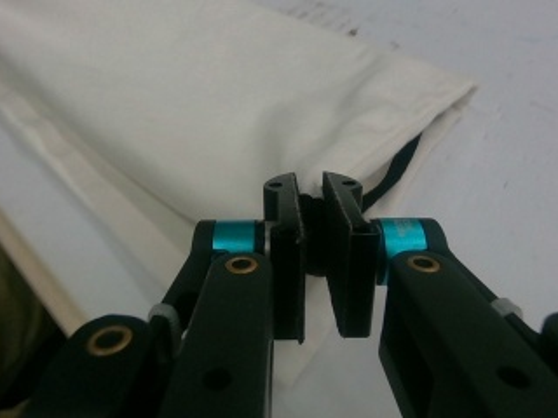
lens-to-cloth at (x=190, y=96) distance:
22 centimeters
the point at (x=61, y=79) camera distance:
24 centimeters
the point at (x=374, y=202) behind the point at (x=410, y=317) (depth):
11 centimeters
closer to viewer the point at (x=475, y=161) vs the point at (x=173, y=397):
The point at (x=173, y=397)
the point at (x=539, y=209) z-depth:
17 centimeters
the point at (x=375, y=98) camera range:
20 centimeters
